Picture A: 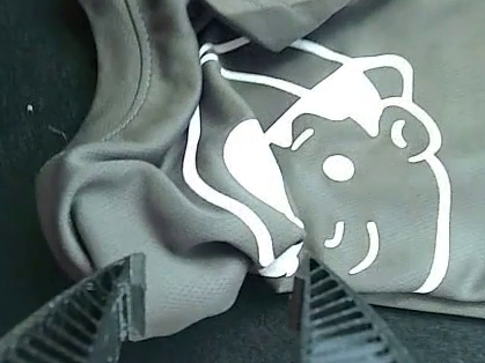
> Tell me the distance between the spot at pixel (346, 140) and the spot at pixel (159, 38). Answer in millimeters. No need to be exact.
approximately 72 mm
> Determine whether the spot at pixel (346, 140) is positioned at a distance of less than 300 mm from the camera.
yep
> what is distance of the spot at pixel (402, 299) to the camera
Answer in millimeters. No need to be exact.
approximately 183 mm
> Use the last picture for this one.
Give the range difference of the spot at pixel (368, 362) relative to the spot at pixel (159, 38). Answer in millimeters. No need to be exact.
approximately -80 mm
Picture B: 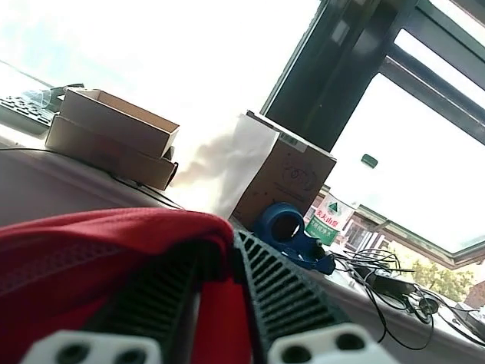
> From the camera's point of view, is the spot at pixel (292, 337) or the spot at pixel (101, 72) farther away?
the spot at pixel (101, 72)
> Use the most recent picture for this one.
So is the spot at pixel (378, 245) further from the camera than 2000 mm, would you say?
nope
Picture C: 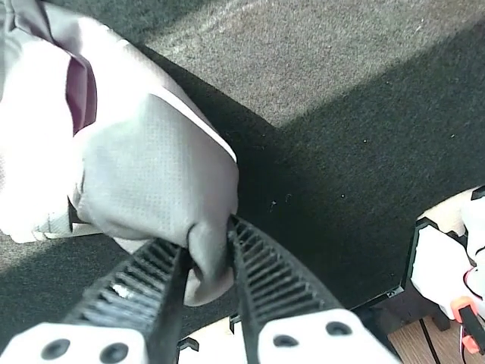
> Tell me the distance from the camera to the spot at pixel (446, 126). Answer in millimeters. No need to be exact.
approximately 251 mm
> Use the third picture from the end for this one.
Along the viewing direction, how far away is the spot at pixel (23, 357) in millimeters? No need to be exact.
approximately 87 mm
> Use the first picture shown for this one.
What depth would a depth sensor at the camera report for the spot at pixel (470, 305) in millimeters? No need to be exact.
approximately 186 mm
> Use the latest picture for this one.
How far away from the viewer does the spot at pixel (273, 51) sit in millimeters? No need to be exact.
approximately 236 mm
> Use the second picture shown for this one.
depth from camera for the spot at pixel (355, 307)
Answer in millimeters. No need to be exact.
approximately 725 mm
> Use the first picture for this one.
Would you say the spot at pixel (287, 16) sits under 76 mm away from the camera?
nope
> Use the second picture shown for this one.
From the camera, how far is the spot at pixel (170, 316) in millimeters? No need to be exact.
approximately 89 mm
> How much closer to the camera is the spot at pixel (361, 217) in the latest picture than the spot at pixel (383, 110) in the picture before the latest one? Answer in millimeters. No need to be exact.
775 mm
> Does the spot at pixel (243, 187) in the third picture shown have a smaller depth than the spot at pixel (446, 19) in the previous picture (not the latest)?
yep
